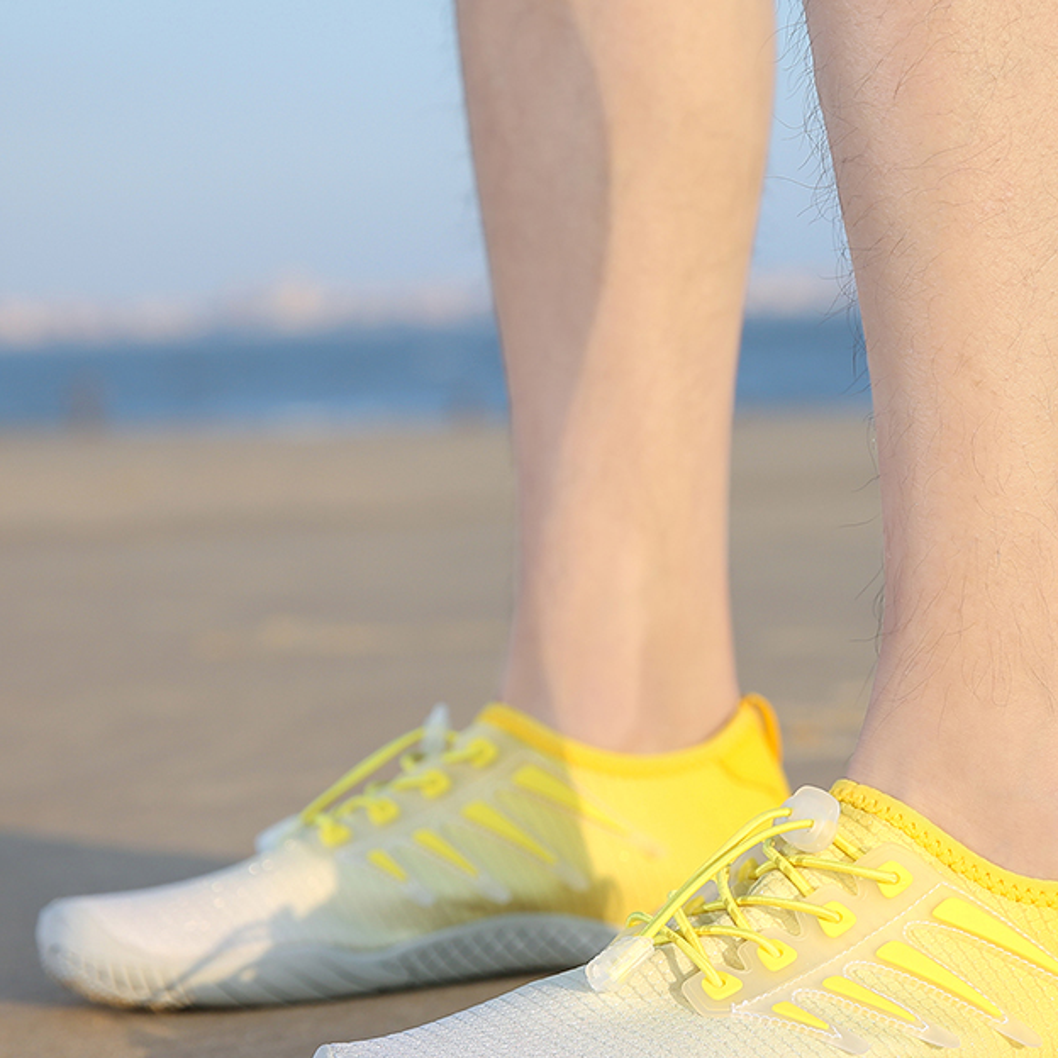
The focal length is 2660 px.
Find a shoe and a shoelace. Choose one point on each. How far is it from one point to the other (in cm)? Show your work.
Shoe: at (814, 1014), depth ~ 74.9 cm
Shoelace: at (718, 872), depth ~ 77.5 cm
Difference across the image ~ 4.6 cm
Depth difference = 77.5 - 74.9 = 2.6 cm
Straight-line distance = sqrt(difference across the image**2 + depth difference**2) = sqrt(4.6**2 + 2.6**2) = 5.3 cm
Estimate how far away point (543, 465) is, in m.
0.978
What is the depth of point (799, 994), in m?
0.752
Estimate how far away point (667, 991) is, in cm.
76.0
